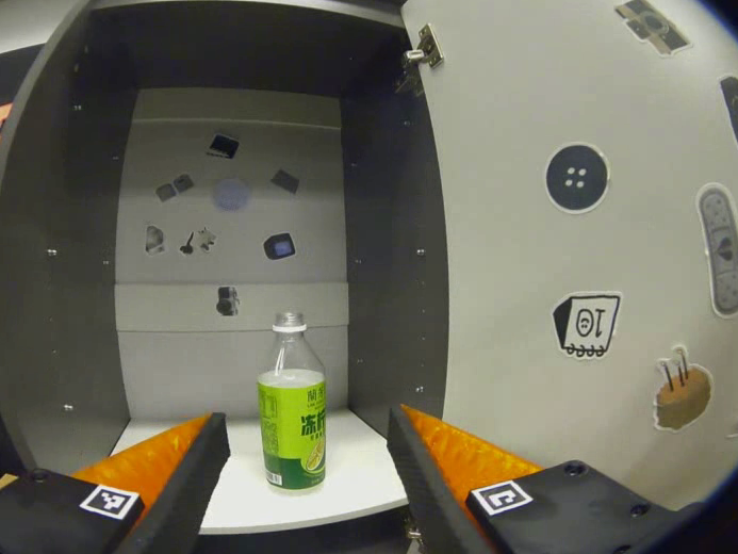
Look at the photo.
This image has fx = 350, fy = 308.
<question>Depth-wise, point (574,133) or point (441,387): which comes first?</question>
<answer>It looks like point (574,133) is nearer.</answer>
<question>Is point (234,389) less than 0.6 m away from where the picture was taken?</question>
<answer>Yes</answer>
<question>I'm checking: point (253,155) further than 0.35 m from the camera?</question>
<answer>Yes</answer>
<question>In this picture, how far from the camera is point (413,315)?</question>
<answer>The camera is 0.361 m from point (413,315).</answer>
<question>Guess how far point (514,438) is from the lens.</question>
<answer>Estimated at 0.206 m.</answer>
